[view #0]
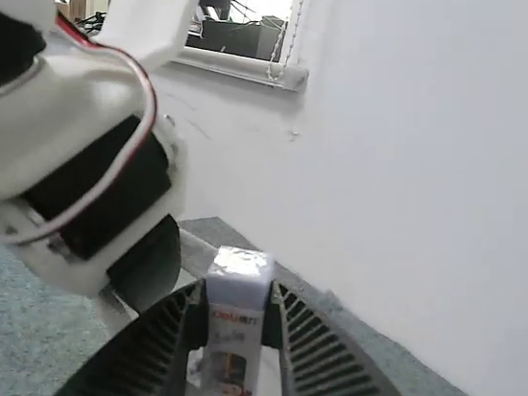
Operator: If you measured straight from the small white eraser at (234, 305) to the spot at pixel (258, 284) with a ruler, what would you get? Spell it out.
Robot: one centimetre
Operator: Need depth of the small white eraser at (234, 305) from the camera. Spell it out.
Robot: twelve centimetres
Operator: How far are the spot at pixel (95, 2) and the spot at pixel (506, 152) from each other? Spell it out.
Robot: one hundred five centimetres
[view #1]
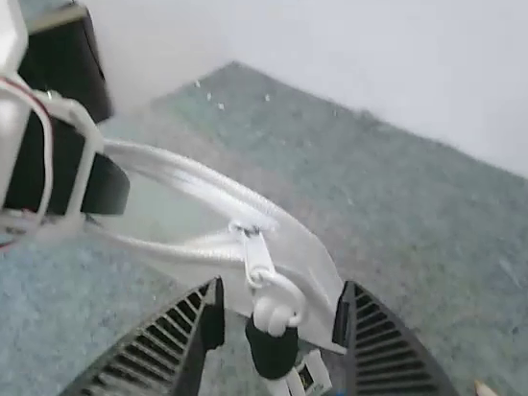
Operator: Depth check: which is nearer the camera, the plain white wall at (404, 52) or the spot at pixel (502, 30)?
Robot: the spot at pixel (502, 30)
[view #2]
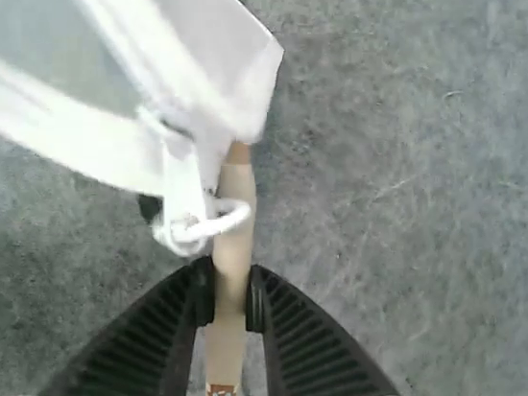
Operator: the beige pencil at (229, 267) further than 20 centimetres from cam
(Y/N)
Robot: N
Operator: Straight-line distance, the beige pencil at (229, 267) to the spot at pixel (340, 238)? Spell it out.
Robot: seventeen centimetres
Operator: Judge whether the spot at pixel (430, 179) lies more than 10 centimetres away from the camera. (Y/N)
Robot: Y
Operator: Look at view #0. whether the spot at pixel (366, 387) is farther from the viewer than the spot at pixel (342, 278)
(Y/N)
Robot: N
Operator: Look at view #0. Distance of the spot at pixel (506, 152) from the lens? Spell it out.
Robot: forty centimetres
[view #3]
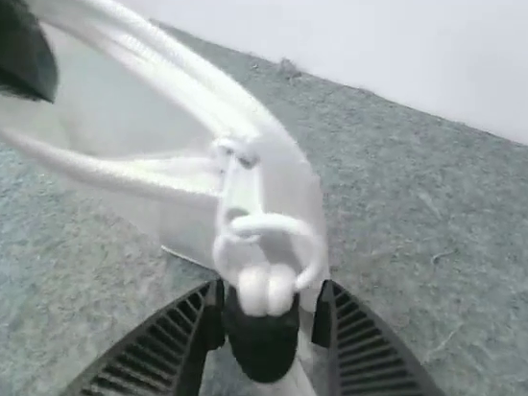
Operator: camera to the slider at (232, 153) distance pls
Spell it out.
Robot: eleven centimetres
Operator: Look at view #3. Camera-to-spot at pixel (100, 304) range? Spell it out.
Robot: twenty-seven centimetres
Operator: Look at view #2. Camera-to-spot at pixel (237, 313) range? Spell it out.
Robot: thirteen centimetres
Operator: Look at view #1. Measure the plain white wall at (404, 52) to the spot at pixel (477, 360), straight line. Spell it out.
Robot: thirty-one centimetres
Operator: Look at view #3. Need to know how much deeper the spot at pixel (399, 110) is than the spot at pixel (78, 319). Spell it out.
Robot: fifteen centimetres
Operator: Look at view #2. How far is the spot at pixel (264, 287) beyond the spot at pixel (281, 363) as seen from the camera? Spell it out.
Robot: three centimetres
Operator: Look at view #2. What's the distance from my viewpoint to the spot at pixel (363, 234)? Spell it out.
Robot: twenty-eight centimetres
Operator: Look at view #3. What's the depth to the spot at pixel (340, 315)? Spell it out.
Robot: eleven centimetres
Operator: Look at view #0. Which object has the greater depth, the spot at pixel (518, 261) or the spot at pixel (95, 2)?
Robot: the spot at pixel (95, 2)
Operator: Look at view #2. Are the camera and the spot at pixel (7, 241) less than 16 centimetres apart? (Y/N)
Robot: N
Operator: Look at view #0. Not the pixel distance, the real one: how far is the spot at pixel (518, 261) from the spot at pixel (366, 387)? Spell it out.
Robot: thirty-seven centimetres
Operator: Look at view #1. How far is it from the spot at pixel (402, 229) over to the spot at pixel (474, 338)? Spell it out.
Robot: eleven centimetres
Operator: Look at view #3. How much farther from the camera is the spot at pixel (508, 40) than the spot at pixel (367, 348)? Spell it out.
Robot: twenty-six centimetres
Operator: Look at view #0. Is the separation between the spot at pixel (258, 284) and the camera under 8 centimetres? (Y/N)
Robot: N
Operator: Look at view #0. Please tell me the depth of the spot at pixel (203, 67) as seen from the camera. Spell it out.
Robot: sixty-seven centimetres
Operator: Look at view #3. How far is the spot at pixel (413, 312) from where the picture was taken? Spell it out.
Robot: twenty-six centimetres
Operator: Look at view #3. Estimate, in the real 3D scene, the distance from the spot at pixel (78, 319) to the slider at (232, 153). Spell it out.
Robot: twenty centimetres
